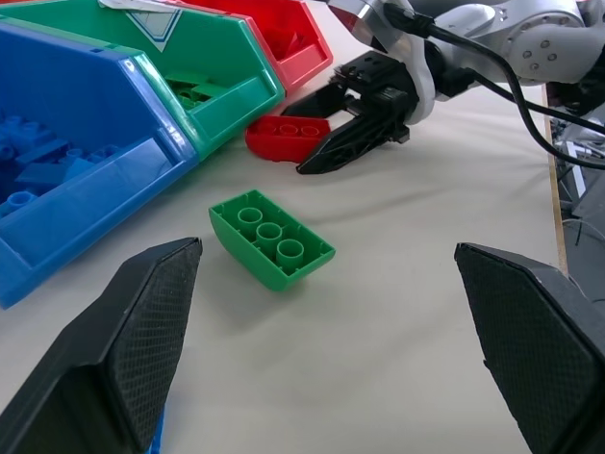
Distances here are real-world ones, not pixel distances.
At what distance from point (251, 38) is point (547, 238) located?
10.13 inches

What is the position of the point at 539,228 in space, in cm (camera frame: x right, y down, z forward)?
(15.8, 0.1, 25.1)

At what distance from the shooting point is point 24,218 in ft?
0.49

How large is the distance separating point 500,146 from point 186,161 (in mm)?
273

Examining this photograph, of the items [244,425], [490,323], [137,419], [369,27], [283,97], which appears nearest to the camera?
[137,419]

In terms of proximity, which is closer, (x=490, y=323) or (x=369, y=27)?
(x=490, y=323)

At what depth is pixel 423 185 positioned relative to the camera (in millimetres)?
276

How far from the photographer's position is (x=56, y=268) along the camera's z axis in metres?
0.15

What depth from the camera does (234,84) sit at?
31.9cm

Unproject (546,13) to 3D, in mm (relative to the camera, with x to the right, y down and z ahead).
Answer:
(164, -143, 252)

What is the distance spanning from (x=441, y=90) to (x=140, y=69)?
0.22 meters

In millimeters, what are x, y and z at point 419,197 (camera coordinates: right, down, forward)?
(81, -20, 263)

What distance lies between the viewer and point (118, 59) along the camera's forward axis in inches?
7.78

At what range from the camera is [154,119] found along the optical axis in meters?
0.20

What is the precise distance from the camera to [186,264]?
8.9cm

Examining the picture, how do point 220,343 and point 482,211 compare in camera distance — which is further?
point 482,211

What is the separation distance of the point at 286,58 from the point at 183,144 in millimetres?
168

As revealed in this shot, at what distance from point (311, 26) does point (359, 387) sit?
0.35 meters

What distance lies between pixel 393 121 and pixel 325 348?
0.601 ft

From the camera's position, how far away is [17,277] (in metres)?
0.14

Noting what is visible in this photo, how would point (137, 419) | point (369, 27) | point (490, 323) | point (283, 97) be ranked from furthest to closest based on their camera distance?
point (283, 97) > point (369, 27) > point (490, 323) > point (137, 419)

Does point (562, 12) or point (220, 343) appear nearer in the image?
point (220, 343)

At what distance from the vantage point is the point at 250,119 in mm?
267
